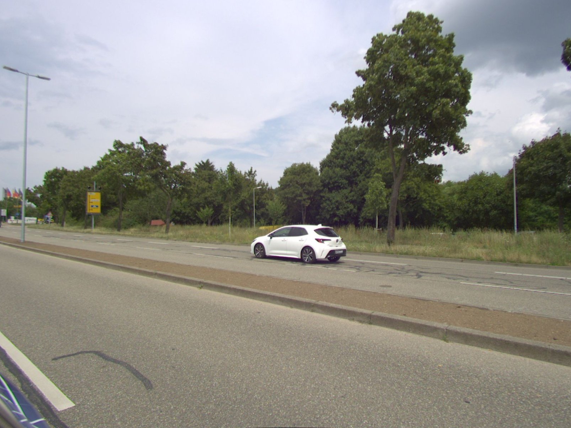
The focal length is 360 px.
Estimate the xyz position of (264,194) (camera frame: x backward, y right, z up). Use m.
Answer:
(-57.03, -3.38, 3.03)

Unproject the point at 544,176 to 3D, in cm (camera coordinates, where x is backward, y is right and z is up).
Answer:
(-2769, 2038, 291)

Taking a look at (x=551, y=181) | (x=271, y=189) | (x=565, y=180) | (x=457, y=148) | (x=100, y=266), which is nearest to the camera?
(x=100, y=266)

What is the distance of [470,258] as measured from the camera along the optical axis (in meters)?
15.1

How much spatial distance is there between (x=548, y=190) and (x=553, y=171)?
1671mm

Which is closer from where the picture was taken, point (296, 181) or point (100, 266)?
point (100, 266)

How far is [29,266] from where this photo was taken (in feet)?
37.2

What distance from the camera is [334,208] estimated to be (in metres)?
44.9

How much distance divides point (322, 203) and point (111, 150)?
27.1 metres

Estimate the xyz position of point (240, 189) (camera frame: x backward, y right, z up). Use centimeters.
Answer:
(-2931, -369, 193)

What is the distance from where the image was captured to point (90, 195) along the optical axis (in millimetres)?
49735

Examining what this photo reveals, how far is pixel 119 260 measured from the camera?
1139 cm

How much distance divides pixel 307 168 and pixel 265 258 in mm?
35200

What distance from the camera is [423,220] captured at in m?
45.6

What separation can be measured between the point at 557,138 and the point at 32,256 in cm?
3442

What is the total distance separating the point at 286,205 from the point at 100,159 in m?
23.1

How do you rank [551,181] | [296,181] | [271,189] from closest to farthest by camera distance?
[551,181] < [296,181] < [271,189]

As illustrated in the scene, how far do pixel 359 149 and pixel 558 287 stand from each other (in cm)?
3907

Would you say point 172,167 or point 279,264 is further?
point 172,167

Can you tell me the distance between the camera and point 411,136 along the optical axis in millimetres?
18498

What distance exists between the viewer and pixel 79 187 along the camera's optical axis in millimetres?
50787

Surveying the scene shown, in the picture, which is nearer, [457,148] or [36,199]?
[457,148]

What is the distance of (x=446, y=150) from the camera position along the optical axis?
62.5 ft
